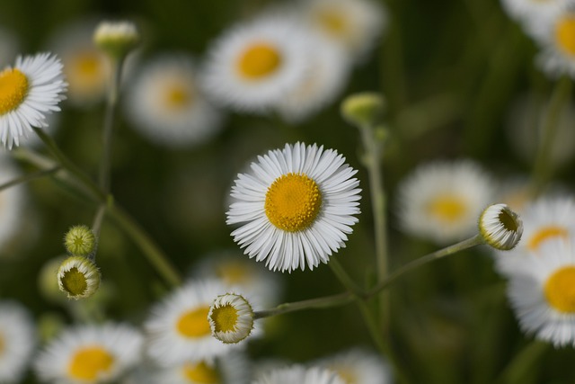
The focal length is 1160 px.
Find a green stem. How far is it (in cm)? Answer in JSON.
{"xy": [110, 125], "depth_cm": 18.4}
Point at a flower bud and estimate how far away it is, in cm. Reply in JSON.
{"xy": [231, 318], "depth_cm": 15.1}
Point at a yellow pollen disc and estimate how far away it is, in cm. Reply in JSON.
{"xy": [293, 202], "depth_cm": 15.7}
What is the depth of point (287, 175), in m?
0.158
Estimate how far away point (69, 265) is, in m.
0.154
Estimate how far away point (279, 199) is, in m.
0.157
